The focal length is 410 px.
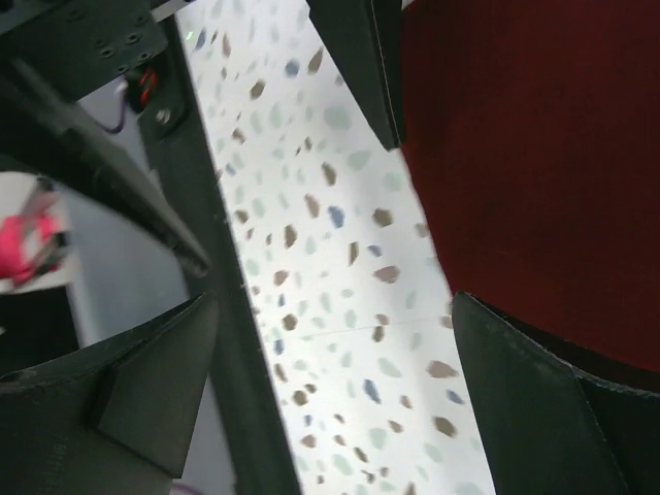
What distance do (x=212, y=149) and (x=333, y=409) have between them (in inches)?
10.67

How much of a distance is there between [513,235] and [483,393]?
115mm

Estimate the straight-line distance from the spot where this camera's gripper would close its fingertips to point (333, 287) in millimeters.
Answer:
169

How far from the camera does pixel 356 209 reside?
11.50 inches

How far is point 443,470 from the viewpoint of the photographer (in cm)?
27.5

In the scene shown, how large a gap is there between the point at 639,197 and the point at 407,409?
0.195 m

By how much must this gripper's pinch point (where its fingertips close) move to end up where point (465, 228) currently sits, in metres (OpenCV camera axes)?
(0.073, -0.032, 0.080)

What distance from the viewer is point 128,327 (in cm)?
61.7

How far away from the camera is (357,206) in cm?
29.1

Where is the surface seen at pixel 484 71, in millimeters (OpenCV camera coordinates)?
(75, -94, 207)

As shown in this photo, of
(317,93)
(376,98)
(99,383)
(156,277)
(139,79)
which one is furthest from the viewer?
(156,277)

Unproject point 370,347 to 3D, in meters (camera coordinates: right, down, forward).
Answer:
(0.024, 0.069, 0.302)

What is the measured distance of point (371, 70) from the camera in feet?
0.458

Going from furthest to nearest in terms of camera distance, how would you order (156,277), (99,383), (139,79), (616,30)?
(156,277) → (139,79) → (616,30) → (99,383)

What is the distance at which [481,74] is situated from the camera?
0.209 m

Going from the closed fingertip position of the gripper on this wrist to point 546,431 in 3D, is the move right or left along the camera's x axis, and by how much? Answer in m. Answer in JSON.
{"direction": "right", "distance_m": 0.045}

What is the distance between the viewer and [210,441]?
1.603 feet

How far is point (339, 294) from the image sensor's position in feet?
1.035

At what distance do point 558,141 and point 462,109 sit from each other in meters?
0.053

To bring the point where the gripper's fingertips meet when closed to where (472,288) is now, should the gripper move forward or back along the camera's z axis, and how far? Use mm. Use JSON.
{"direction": "forward", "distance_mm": 84}

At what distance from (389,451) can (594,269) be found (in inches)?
7.89

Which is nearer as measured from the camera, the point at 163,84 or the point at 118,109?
the point at 163,84

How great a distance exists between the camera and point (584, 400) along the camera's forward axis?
71mm

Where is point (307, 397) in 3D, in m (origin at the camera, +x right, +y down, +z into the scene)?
(-0.027, 0.128, 0.360)

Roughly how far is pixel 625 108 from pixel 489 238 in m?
0.083

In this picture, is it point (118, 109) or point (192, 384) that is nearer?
point (192, 384)

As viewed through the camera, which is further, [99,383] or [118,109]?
[118,109]
